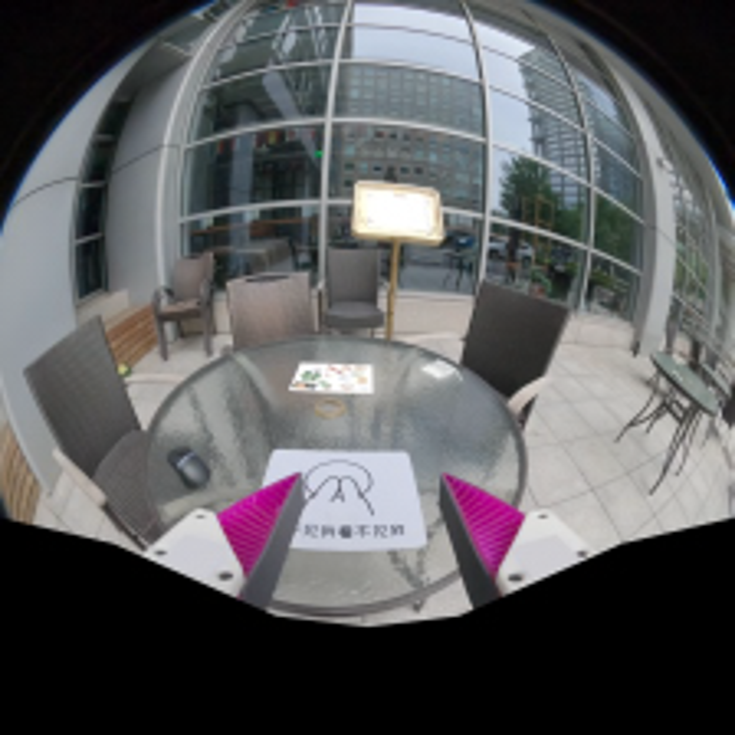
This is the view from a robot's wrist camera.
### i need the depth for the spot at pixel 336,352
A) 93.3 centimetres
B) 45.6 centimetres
A

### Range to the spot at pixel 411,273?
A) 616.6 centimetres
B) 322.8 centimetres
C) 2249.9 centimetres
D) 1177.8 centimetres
B

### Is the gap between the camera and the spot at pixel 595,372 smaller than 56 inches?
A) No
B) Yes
A

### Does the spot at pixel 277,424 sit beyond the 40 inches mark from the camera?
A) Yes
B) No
B

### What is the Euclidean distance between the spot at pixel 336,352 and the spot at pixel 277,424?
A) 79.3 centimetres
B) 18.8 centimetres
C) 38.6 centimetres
C

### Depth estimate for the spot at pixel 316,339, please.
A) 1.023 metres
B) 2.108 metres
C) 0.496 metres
A

